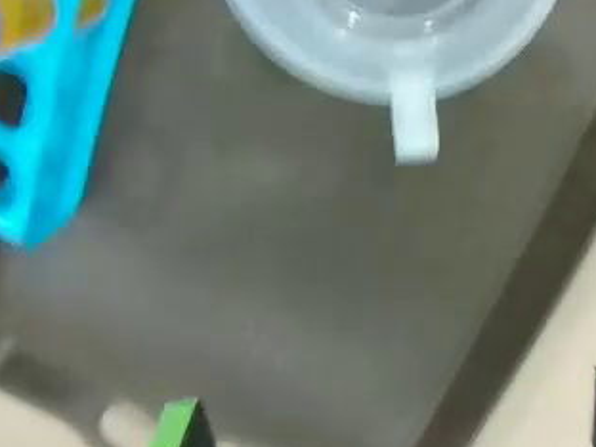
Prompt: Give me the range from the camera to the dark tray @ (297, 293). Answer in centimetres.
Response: The dark tray @ (297, 293) sits about 33.9 centimetres away.

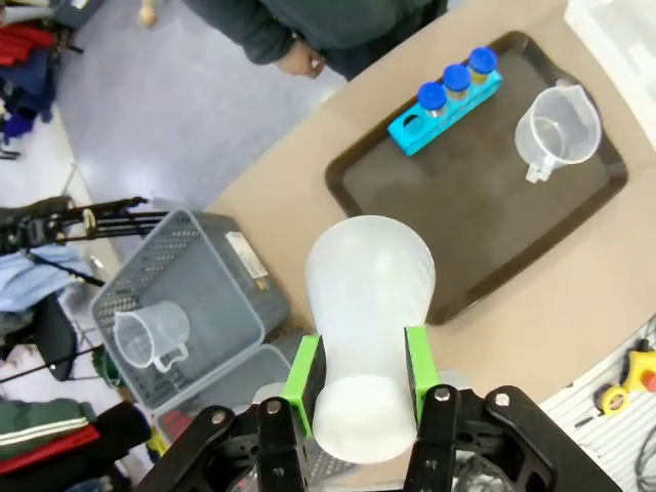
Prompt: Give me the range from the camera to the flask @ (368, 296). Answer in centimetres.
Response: The flask @ (368, 296) sits about 17.1 centimetres away.

